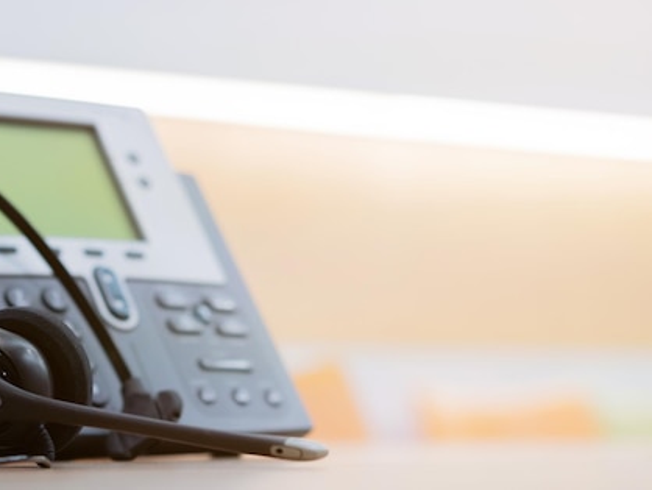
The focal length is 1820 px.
### Estimate depth: the spot at 251,353. (in cm)
approximately 83.0 cm

### How far is the headset ear cushion from me, looking through this camera? (in cm)
approximately 64.4 cm

### Is it the black headset or the green display screen at 35,177 that's farther from the camera?
the green display screen

